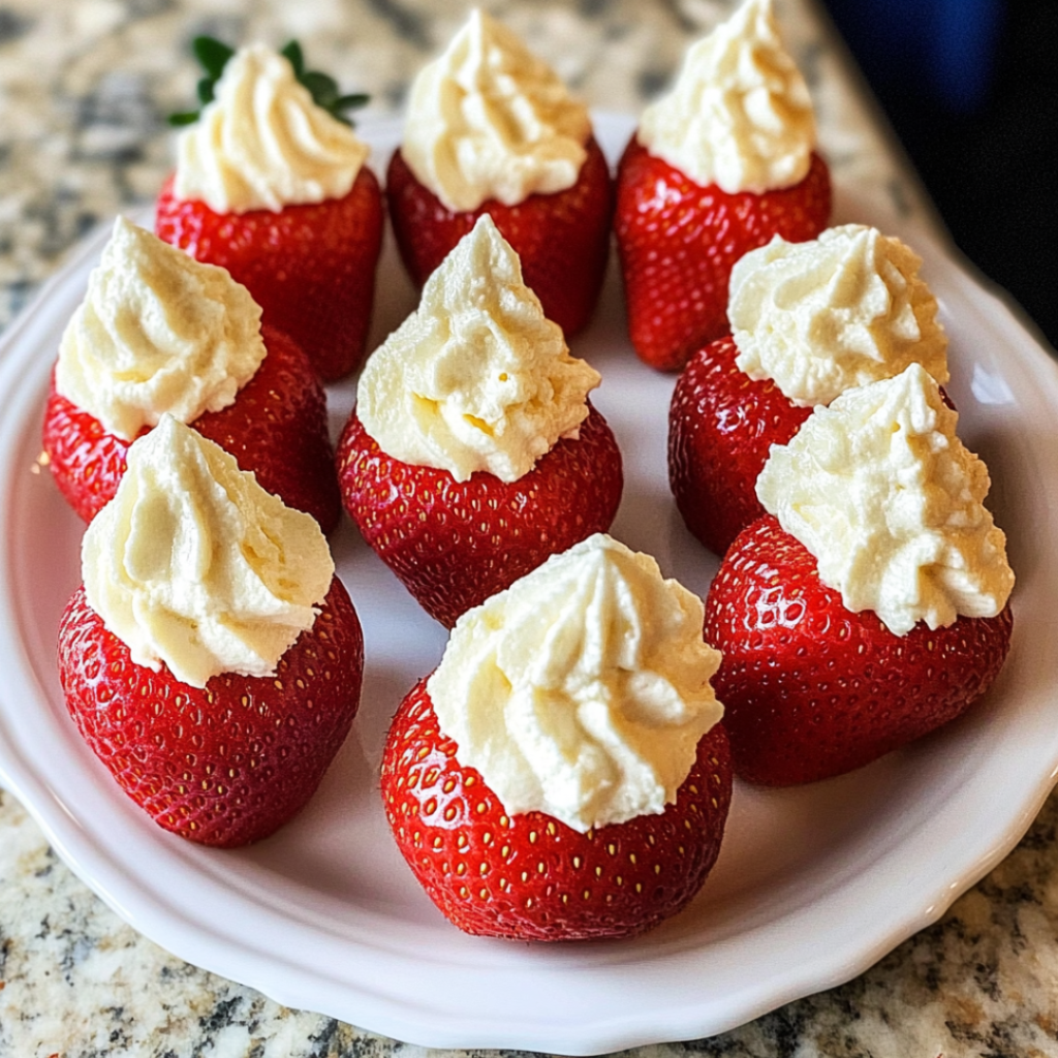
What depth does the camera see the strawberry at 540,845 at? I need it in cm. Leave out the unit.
24.0
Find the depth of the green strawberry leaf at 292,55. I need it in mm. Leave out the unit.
338
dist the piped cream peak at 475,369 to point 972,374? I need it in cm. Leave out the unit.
9.7
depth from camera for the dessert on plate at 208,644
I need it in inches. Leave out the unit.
9.8
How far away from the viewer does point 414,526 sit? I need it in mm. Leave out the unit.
282
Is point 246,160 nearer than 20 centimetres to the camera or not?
no
